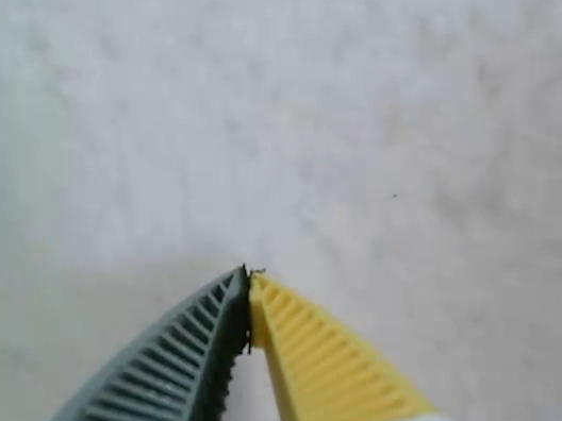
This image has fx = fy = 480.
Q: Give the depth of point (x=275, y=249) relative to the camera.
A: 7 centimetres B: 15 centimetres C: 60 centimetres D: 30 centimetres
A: B
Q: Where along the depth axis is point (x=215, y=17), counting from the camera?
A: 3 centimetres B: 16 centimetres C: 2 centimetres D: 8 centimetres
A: B
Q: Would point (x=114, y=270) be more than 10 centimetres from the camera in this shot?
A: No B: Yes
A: B
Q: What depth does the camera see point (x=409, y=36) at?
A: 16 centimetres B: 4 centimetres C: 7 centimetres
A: A
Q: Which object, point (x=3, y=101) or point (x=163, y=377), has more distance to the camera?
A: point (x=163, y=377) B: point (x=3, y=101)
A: B
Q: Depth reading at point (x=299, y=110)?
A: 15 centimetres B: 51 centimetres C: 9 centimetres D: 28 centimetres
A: A
